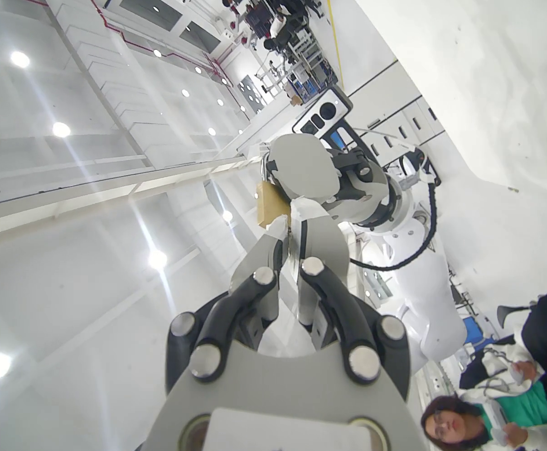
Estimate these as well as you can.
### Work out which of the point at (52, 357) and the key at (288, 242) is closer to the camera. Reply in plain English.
In the depth comparison of the point at (52, 357) and the key at (288, 242), the closer one is the key at (288, 242).

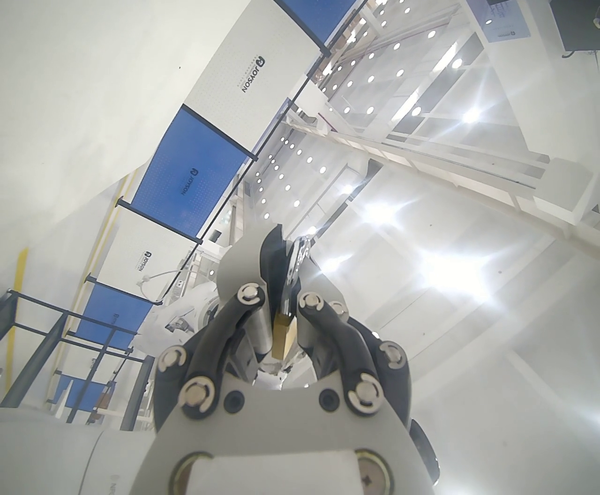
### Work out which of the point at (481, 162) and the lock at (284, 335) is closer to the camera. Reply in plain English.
In the depth comparison of the point at (481, 162) and the lock at (284, 335), the closer one is the lock at (284, 335).

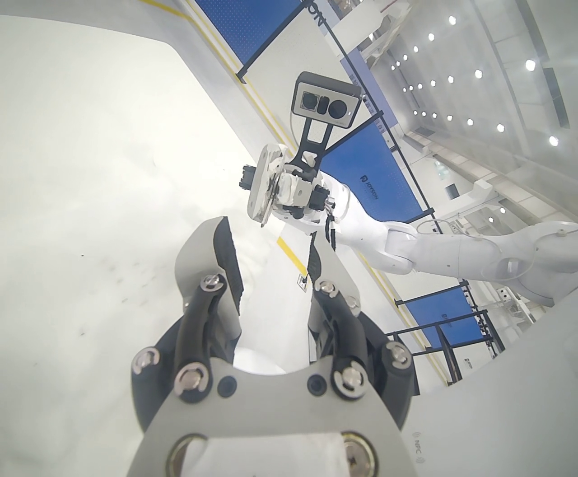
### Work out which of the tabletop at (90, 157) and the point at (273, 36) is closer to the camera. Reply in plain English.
In the depth comparison of the tabletop at (90, 157) and the point at (273, 36), the closer one is the tabletop at (90, 157).

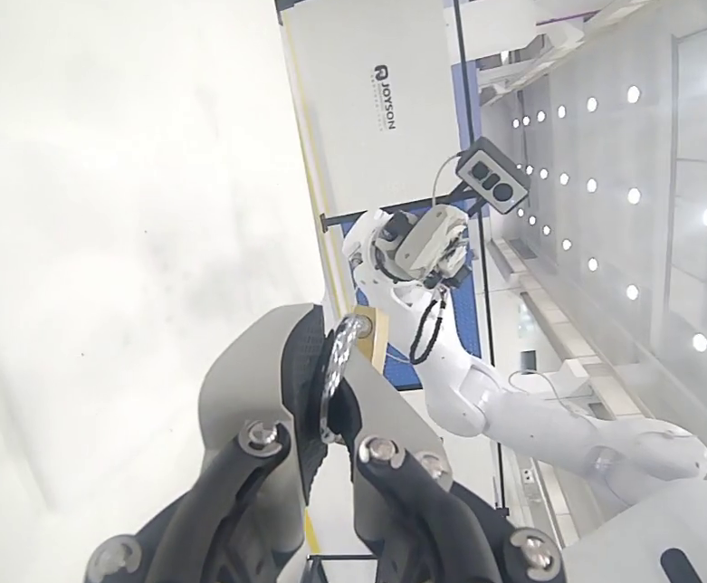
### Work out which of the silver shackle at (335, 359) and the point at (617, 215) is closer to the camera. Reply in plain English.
In the depth comparison of the silver shackle at (335, 359) and the point at (617, 215), the closer one is the silver shackle at (335, 359).

